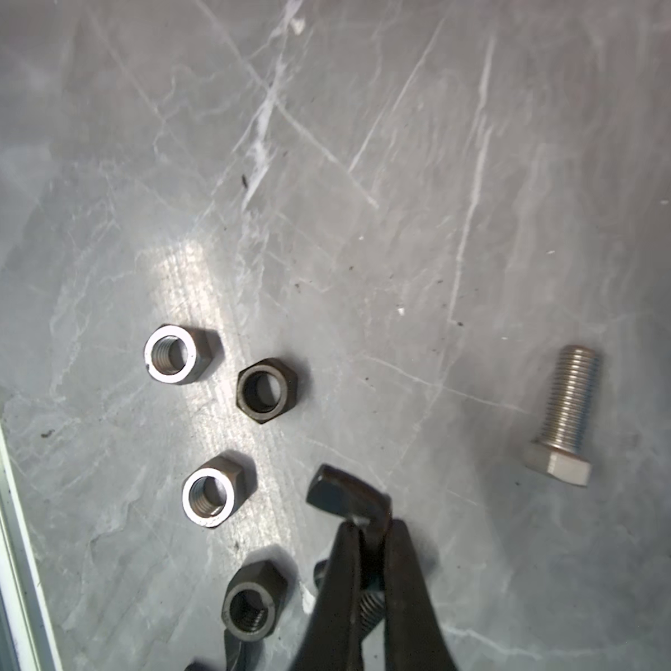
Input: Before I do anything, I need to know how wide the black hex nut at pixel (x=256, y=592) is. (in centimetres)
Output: 2.4 cm
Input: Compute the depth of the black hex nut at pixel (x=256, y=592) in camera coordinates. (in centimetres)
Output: 16.7 cm
